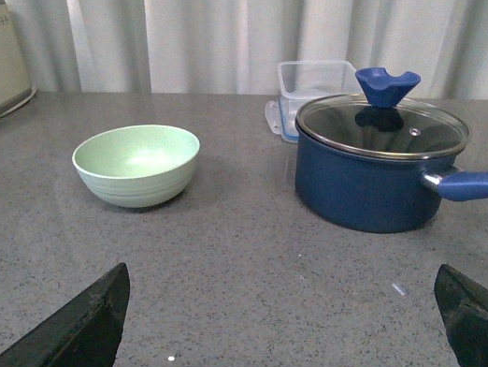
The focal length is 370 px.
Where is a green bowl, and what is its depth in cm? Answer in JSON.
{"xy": [136, 164], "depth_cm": 46.2}
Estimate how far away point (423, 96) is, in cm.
76.3
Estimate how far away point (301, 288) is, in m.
0.30
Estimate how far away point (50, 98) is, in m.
0.75
